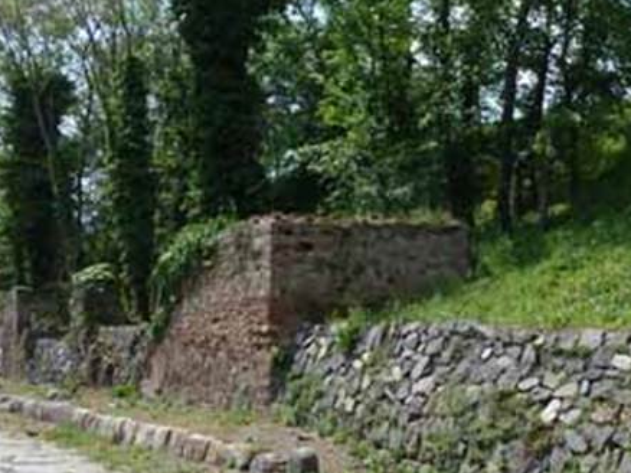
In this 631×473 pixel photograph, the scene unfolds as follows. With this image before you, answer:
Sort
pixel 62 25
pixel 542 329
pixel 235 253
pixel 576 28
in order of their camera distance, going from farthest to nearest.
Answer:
1. pixel 62 25
2. pixel 576 28
3. pixel 235 253
4. pixel 542 329

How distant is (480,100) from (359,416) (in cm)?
789

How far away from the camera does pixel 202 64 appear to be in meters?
18.4

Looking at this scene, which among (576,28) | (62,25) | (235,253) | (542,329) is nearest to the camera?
(542,329)

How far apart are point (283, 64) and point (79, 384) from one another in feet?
25.3

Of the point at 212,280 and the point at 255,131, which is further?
the point at 255,131

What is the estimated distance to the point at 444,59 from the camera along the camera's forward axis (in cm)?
1699

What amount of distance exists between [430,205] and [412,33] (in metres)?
2.75

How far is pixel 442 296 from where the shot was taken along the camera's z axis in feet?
39.0

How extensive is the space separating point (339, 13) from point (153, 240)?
575 centimetres

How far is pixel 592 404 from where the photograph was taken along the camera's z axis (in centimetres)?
737

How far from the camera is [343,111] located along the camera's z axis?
60.2ft

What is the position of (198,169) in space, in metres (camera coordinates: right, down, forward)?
(-1.81, -1.04, 18.23)

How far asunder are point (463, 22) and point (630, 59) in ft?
8.34

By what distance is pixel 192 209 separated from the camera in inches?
731

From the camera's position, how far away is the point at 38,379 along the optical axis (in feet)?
72.2

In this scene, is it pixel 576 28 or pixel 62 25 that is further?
pixel 62 25

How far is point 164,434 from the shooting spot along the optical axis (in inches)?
449

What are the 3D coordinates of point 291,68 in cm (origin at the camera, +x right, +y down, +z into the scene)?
(-43, -334, 2294)

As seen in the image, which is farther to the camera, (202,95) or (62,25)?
(62,25)

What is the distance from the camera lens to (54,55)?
30.2 meters

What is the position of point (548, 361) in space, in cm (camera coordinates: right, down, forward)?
(170, 91, 805)

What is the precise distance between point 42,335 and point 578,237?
13364mm
